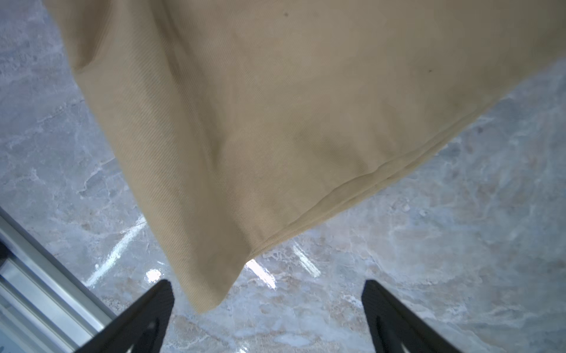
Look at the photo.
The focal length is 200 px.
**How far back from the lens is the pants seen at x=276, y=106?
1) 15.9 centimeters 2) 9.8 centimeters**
1

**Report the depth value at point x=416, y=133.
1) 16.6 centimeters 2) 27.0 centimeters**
1

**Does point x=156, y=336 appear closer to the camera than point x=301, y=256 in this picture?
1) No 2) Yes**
2

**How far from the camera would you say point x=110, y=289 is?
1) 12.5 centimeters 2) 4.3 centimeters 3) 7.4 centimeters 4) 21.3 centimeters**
4

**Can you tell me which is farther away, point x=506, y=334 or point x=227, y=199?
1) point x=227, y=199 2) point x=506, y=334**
2

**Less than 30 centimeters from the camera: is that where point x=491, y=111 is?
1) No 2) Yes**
2

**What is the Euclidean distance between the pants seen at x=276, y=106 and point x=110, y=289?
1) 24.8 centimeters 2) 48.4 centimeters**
1

